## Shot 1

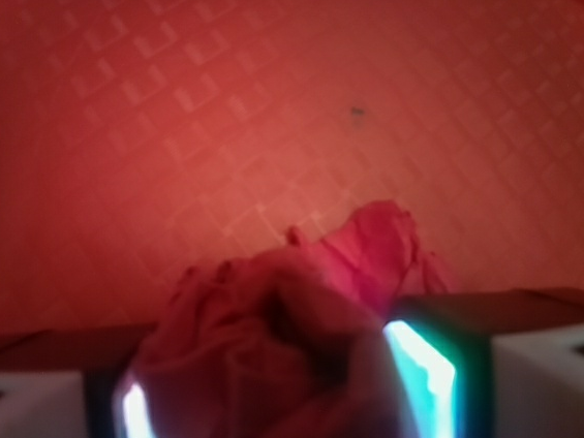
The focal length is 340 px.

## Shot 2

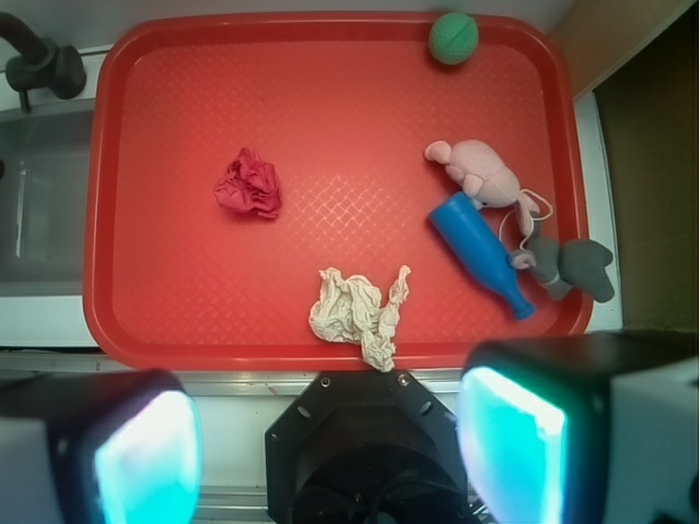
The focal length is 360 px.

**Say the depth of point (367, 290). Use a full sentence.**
In camera coordinates, point (367, 290) has a depth of 28.1 centimeters.

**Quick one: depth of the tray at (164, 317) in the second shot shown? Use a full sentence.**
Looking through the camera, the tray at (164, 317) in the second shot shown is about 30.0 centimeters away.

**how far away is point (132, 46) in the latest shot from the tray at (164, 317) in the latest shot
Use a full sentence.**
The Euclidean distance from the tray at (164, 317) in the latest shot to point (132, 46) in the latest shot measures 25.0 centimeters.

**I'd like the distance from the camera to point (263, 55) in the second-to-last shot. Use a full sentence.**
The camera sees point (263, 55) in the second-to-last shot at a depth of 9.4 centimeters.

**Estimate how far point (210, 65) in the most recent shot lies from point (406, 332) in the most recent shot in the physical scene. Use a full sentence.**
The Euclidean distance from point (406, 332) in the most recent shot to point (210, 65) in the most recent shot measures 29.7 centimeters.

